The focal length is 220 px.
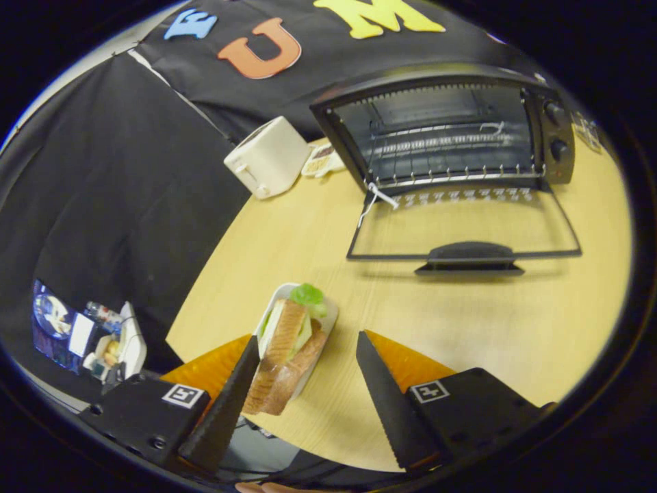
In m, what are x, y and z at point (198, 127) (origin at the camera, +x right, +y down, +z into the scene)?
(-0.522, -0.585, 0.685)

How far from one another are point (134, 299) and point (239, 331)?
62.2cm

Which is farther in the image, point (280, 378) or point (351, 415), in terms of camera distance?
point (351, 415)

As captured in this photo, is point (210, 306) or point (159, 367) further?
point (159, 367)

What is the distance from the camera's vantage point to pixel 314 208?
0.416 metres

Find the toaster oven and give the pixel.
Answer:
(445, 130)

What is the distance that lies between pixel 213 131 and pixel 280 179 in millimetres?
611

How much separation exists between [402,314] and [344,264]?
11.5 centimetres

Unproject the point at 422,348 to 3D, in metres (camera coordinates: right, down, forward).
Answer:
(0.099, 0.117, 0.192)

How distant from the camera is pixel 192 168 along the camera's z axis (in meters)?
0.715

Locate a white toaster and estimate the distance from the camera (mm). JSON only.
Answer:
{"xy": [267, 156], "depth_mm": 424}

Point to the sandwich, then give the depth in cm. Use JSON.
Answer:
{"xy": [287, 349], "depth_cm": 13.0}

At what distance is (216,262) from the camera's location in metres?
0.476

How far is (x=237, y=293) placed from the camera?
374 mm

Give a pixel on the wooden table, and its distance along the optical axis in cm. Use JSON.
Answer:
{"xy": [479, 329], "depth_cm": 17.2}

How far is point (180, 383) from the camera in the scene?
6.4 centimetres

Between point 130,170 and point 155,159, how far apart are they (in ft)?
0.363

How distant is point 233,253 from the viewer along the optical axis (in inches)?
18.12

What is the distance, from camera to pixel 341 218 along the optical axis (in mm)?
363

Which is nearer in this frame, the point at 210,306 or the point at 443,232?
the point at 443,232

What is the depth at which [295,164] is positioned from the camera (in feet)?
1.621
